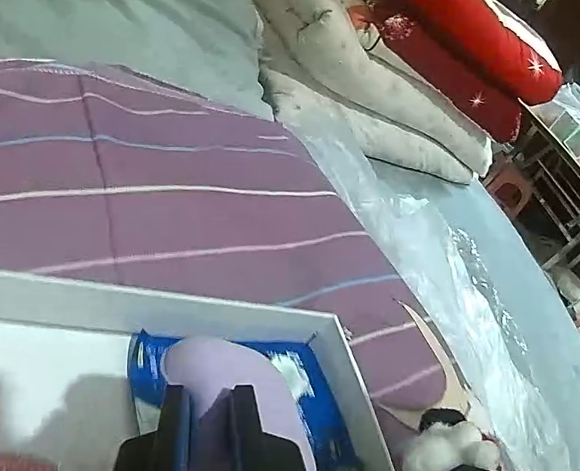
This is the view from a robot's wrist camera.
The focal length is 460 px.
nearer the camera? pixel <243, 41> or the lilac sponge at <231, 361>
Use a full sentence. Checking pixel <243, 41> against the lilac sponge at <231, 361>, the one with less depth is the lilac sponge at <231, 361>.
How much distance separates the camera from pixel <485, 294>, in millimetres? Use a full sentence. From the lens, pixel <485, 294> is about 729 mm away.
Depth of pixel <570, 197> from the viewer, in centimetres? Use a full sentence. The range from the camera to pixel <570, 197> is 193.9 cm.
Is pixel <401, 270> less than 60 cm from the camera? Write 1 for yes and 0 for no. 1
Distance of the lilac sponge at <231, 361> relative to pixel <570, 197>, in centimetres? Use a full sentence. Taking depth into account, pixel <570, 197> and the lilac sponge at <231, 361> are 228.6 cm apart.
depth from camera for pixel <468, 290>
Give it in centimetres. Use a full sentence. Pixel <468, 290> lies at roughly 59.3 cm from the camera.
